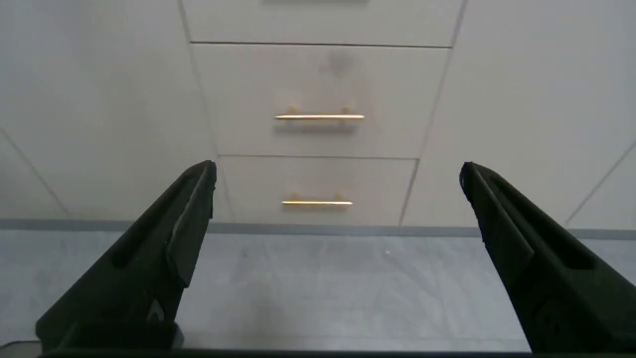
Depth reading at the surface at (183,85)? No need to be exact.
approximately 0.57 meters
which one is more distant the surface at (372,110) or the surface at (365,49)
the surface at (372,110)
How far does the camera sit from the surface at (363,139)? No need to be exact.
approximately 0.66 meters
Is the surface at (367,161) or is the surface at (526,18) the farther one from the camera?
the surface at (367,161)
Work out how far the surface at (306,207) is from the camera's viewpoint. No need to be exact.
approximately 0.81 meters
Say how far the surface at (363,139) is from the surface at (306,207). No need to be exact.
approximately 0.24 meters
Based on this photo, what's the distance between the surface at (365,49) and the surface at (183,85)? No need to be exact.
approximately 0.32 meters
